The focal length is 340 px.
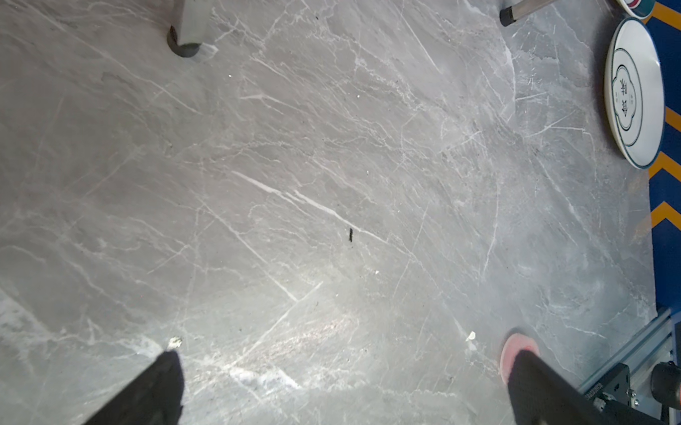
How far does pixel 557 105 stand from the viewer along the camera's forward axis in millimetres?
385

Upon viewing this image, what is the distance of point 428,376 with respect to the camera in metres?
0.290

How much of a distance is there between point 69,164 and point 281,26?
0.442ft

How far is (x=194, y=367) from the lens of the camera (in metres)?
0.195

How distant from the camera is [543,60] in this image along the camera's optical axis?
1.202ft

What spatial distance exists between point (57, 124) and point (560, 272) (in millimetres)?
469

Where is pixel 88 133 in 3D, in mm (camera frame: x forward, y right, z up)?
(163, -121, 36)

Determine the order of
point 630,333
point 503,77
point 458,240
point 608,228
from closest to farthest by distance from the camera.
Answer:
point 458,240 < point 503,77 < point 608,228 < point 630,333

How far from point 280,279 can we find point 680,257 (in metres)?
0.719

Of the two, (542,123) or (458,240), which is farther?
(542,123)

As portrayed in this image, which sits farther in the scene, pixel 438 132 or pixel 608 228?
pixel 608 228

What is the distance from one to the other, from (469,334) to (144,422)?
0.291m

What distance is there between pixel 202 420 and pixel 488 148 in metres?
0.301

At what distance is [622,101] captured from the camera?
1.550ft

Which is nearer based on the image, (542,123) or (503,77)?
(503,77)

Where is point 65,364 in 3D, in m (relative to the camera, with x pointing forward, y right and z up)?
(0.166, -0.126, -0.064)

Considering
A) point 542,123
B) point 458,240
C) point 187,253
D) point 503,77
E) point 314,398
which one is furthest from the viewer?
point 542,123

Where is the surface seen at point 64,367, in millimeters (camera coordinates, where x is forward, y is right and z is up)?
(166, -127, -66)

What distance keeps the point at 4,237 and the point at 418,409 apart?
283 millimetres

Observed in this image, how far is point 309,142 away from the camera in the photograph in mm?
222

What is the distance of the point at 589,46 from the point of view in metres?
0.424

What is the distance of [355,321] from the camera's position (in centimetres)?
24.9

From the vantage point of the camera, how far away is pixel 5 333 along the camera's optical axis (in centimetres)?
15.5
